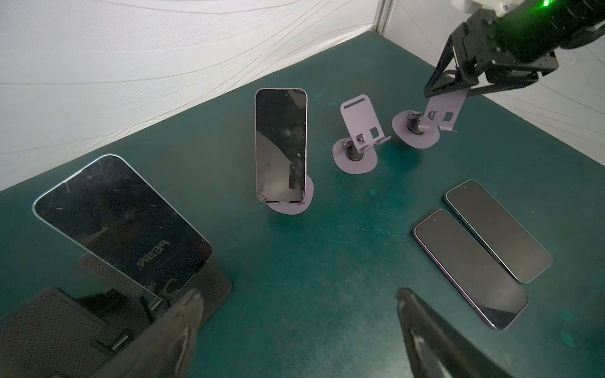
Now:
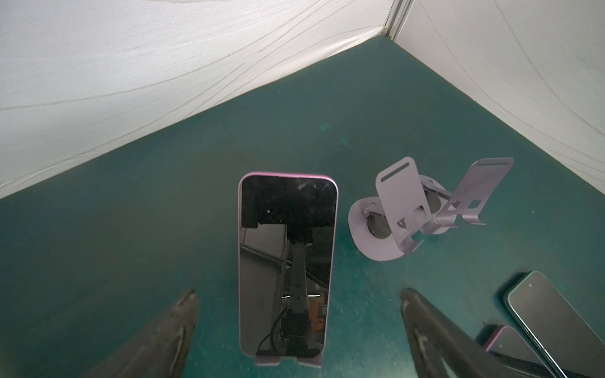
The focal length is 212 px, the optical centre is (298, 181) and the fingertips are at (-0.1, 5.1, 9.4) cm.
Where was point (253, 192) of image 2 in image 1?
[261, 104]
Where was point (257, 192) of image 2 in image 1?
[263, 105]
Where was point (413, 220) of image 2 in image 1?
[369, 137]
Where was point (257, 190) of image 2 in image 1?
[264, 103]
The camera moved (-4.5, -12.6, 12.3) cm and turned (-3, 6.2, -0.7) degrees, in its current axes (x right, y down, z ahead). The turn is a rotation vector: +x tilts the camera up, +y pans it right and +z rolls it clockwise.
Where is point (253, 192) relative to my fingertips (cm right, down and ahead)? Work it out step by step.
Match in image 1: (261, 104)
Lens distortion: small, but non-square pixels can throw off triangulation
Depth by eye ≈ 14.6 cm
Right of the camera = (x - centre x) × depth / focal length = (253 - 298) × 14.6 / 212 = -3.1 cm
Down from the camera = (y - centre y) × depth / focal length = (192 - 181) × 14.6 / 212 = 0.8 cm
From the fingertips = (right, down, depth) - fingertips = (-3.1, 0.8, 14.6) - (-0.1, 5.1, 9.4) = (-3.0, -4.3, 5.2) cm
Is that point where the fingertips would close? no
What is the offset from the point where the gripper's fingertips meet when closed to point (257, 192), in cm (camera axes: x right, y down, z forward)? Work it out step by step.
Match in image 1: (263, 105)
Lens distortion: small, but non-square pixels can throw off triangulation
Depth by eye ≈ 14.6 cm
Right of the camera = (x - centre x) × depth / focal length = (257 - 298) × 14.6 / 212 = -2.8 cm
Down from the camera = (y - centre y) × depth / focal length = (192 - 181) × 14.6 / 212 = 0.8 cm
From the fingertips = (right, down, depth) - fingertips = (-2.8, 0.8, 14.6) - (-0.1, 5.1, 9.4) = (-2.7, -4.3, 5.2) cm
Is that point where the fingertips would close? no
